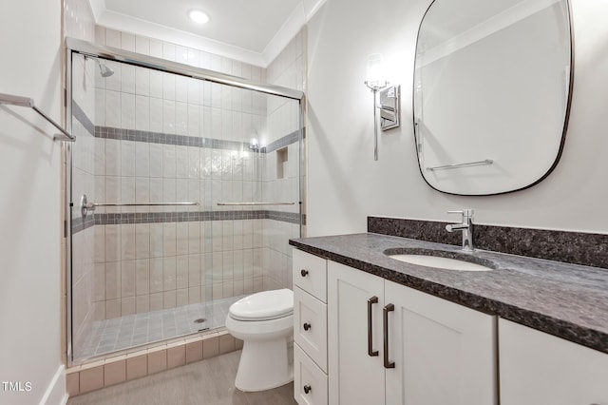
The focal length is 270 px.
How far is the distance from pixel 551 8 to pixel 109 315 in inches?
121

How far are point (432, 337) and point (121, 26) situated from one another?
3.09 metres

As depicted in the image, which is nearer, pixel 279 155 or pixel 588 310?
pixel 588 310

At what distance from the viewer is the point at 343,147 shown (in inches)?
70.8

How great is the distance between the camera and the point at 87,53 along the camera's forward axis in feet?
5.29

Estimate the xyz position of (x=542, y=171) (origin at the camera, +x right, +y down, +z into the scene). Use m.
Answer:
(0.79, -0.10, 0.89)

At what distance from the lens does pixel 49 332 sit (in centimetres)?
133

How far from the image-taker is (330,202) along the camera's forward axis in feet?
6.43

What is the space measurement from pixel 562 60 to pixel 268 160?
6.73 ft

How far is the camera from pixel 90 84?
200 centimetres

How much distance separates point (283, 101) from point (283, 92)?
208 mm

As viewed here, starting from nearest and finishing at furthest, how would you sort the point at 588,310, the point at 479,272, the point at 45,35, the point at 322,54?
1. the point at 588,310
2. the point at 479,272
3. the point at 45,35
4. the point at 322,54

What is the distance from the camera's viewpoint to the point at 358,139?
65.5 inches

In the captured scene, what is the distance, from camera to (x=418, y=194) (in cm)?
131

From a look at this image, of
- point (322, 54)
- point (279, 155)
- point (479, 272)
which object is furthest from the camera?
point (279, 155)

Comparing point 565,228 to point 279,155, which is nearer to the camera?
point 565,228

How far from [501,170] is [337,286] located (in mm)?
746

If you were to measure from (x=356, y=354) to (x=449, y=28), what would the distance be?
1371 mm

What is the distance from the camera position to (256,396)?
4.84 ft

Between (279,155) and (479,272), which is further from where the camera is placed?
(279,155)

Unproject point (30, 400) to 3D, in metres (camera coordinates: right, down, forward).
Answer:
(-1.12, 0.81, 1.10)

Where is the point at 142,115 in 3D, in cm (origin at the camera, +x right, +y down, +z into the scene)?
(-137, -74, 230)

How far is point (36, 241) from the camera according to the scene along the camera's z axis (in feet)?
3.89
